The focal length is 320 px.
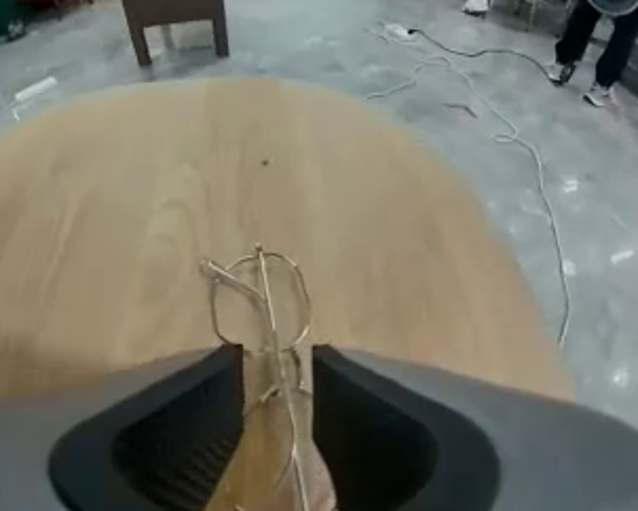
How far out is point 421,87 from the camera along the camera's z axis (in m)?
1.230

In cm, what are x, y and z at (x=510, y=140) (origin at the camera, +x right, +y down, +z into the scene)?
(72.6, -39.8, 105.5)

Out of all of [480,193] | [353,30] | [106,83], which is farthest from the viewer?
[353,30]

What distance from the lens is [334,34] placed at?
1.547 m

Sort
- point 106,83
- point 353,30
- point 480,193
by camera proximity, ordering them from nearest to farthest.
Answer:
point 480,193 → point 106,83 → point 353,30

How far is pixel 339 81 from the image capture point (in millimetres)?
1210

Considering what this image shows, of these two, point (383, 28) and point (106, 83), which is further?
point (383, 28)

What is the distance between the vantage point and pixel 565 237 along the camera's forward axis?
2.671 ft

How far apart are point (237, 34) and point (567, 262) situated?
187.3cm

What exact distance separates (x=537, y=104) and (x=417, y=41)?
0.802 m

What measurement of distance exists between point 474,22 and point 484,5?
0.368 meters

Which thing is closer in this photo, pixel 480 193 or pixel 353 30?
pixel 480 193

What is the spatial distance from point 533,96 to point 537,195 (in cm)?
80.2

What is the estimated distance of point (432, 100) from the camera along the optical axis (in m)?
1.172

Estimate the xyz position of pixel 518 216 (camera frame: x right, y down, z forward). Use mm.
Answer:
(574, -92, 845)

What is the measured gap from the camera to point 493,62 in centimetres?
149.8

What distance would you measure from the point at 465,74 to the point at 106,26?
246.8 cm

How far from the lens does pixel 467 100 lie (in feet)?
3.934

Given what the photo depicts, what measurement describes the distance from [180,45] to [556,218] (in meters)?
1.886

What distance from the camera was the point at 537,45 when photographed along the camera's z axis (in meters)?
1.847

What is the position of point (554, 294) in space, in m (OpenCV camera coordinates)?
(0.574, 0.115, 0.710)

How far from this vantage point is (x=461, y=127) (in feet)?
3.509
